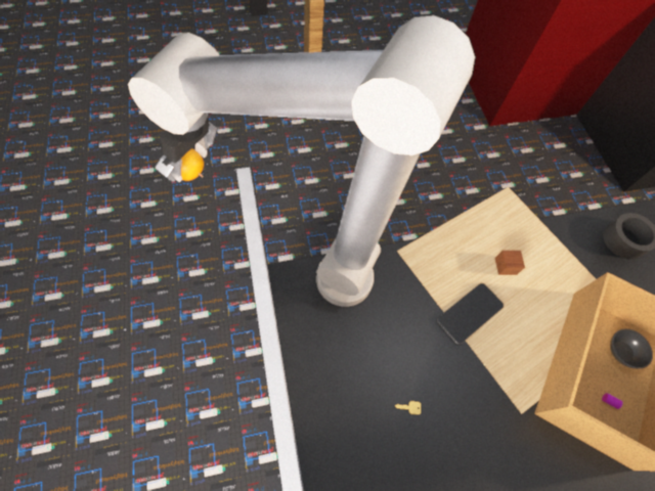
[request] Determine whether the bowl located at column 630, row 349 is positioned at a distance of less than 430 mm from the camera.
[reply] No
[request] What distance is there between the spot at column 252, row 86 and the spot at column 163, row 211? Report lengths in mm. No need to be exact. Just the number.
[reply] 1437
[request] Camera distance of the spot at column 252, row 86? Report lengths in mm. No need to be exact. Just the number.
[reply] 506
